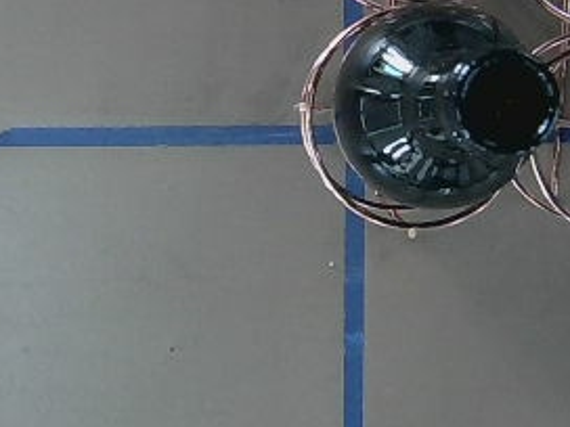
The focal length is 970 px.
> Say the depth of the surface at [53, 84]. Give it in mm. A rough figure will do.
Roughly 482 millimetres.
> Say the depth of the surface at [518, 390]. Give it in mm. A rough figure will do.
Roughly 501 millimetres.
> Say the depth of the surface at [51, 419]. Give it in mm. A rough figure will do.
Roughly 506 millimetres.
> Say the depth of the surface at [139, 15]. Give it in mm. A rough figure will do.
Roughly 477 millimetres.
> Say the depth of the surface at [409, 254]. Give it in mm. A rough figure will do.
Roughly 492 millimetres.
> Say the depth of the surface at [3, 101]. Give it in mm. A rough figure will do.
Roughly 484 millimetres.
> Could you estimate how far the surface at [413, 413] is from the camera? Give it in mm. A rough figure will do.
Somewhere near 504 millimetres.
